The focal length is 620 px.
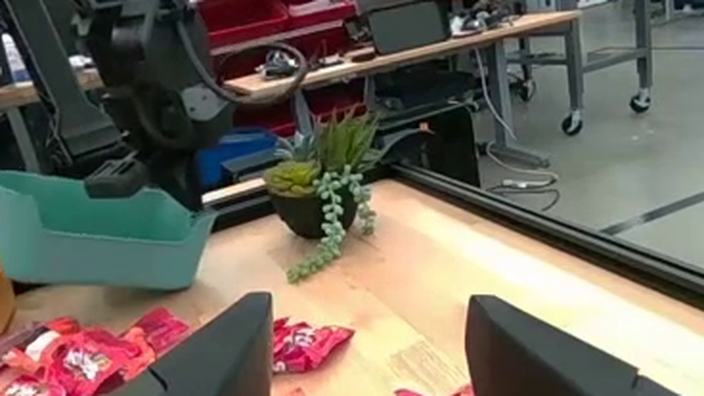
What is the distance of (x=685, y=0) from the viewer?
5.537 meters

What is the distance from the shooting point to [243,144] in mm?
3142

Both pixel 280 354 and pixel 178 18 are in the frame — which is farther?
pixel 178 18

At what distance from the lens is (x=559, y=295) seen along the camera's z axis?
18.66 inches

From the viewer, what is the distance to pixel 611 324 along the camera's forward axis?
42.7 cm

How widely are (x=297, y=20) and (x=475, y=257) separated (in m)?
2.966

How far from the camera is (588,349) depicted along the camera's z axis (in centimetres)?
8.5

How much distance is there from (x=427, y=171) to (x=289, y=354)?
0.425 metres

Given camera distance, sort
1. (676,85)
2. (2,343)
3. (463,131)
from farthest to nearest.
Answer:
(676,85), (463,131), (2,343)

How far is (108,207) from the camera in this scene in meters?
0.662

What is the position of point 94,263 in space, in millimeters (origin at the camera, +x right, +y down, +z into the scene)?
(-233, 59, 543)

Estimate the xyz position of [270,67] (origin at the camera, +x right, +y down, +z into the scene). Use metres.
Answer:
(-0.423, -0.666, 3.165)

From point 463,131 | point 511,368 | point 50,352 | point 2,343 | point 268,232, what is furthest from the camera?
point 463,131

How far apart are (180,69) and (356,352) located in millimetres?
270

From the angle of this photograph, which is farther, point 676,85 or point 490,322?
point 676,85

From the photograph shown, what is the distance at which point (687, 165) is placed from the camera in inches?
120.78

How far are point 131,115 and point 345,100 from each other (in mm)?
2844

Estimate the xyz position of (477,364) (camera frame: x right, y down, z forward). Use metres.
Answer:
(0.020, 0.027, 0.101)

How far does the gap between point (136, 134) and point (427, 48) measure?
8.603 feet

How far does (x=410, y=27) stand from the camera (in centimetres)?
317.2

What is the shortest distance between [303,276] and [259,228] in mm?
183

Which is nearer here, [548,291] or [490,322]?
[490,322]

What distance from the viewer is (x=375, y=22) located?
10.212ft
